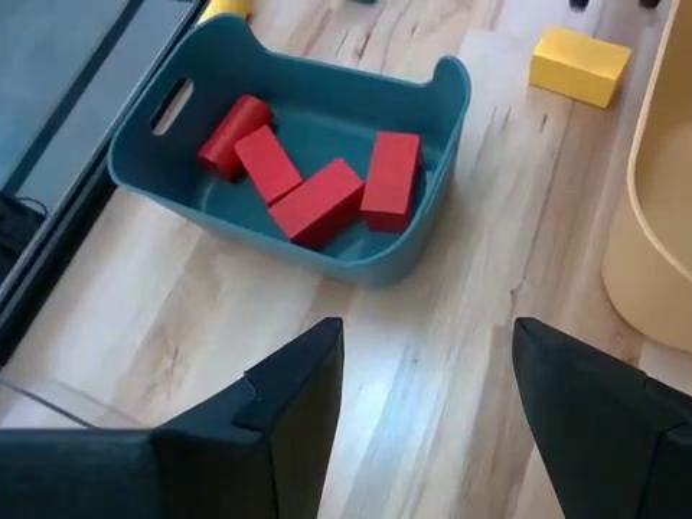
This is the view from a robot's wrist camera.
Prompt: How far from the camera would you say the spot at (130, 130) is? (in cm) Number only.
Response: 31.0

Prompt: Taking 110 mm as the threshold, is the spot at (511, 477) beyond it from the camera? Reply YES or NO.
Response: YES

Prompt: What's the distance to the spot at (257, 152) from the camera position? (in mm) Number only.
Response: 335

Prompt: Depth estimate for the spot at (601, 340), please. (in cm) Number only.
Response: 26.3

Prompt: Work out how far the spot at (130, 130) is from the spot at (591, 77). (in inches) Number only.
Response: 12.1

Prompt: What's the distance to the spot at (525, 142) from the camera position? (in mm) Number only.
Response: 325

